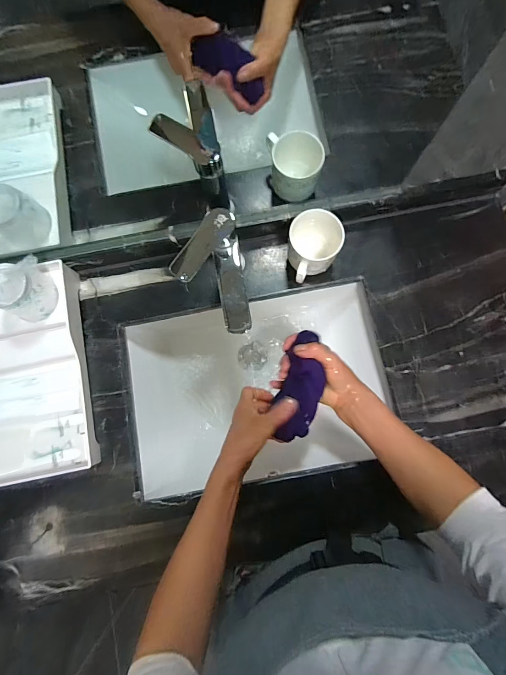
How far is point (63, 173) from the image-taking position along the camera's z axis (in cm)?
61.9

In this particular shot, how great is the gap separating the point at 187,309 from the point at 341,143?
0.415 m

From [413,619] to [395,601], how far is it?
0.079 feet

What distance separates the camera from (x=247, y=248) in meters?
0.603

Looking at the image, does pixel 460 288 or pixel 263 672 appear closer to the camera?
pixel 263 672

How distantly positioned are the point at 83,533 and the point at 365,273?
0.620 metres

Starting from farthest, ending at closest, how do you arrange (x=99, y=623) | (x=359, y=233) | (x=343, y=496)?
(x=99, y=623), (x=359, y=233), (x=343, y=496)

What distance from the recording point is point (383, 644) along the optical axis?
0.811ft

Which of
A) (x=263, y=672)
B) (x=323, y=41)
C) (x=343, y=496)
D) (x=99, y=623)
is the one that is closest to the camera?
(x=263, y=672)

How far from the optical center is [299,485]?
541mm

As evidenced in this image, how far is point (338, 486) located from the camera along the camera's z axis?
531 mm

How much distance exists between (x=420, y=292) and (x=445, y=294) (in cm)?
4.2

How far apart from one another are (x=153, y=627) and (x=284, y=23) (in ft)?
2.933

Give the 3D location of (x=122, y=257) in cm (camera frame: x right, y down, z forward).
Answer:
(-22.4, -13.7, 58.3)

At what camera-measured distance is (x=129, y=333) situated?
63.1 cm

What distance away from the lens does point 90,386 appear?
56.1 centimetres

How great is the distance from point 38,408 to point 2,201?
0.316m

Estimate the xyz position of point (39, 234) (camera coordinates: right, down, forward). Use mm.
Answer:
(-340, -164, 541)

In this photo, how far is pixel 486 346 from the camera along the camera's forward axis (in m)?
0.565

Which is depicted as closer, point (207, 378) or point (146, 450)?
point (146, 450)

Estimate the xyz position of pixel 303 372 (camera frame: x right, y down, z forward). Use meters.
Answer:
(0.073, 0.050, 0.492)

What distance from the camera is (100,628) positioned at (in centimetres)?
73.8
